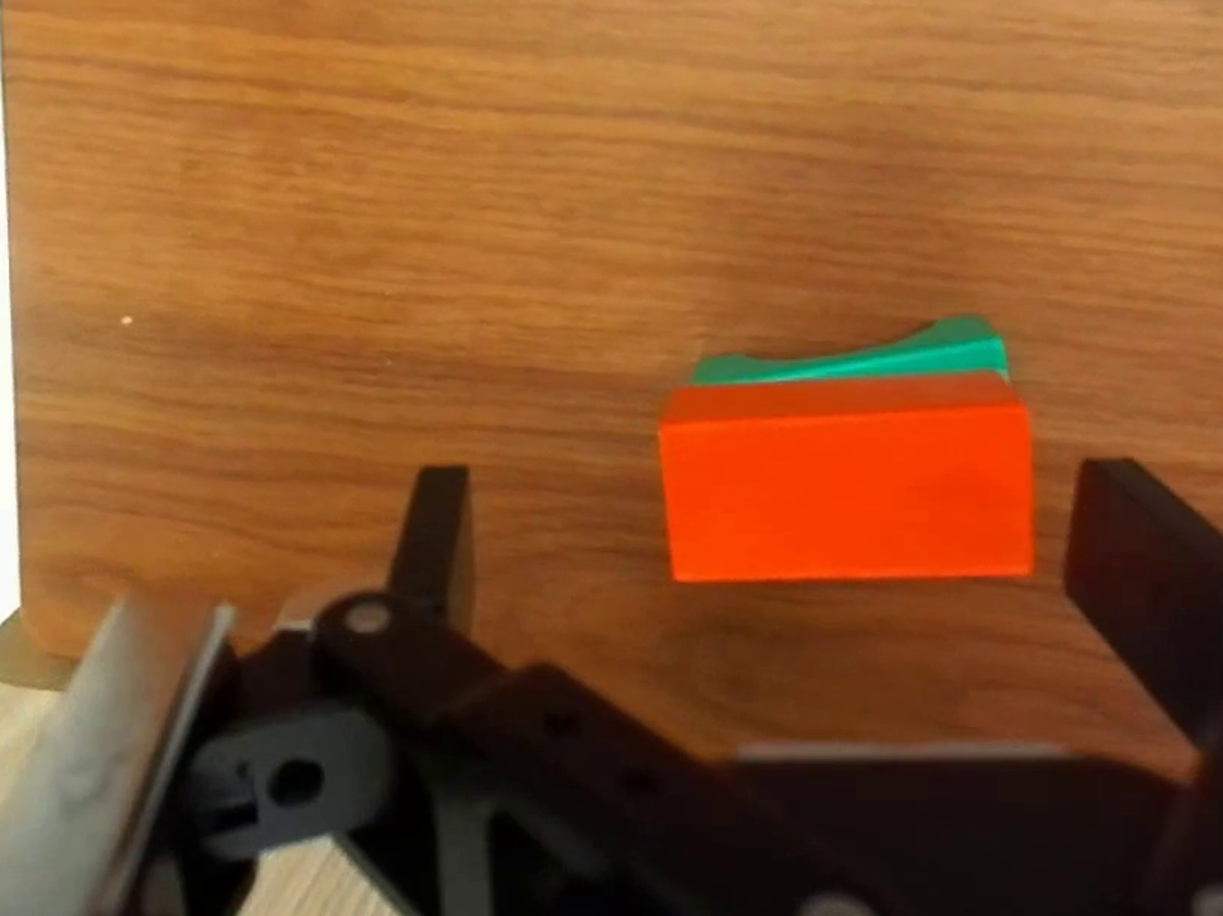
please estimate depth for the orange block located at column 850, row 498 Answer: ~19.2 centimetres.
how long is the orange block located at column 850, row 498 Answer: ~6.2 centimetres.
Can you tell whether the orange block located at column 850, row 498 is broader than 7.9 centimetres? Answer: No.
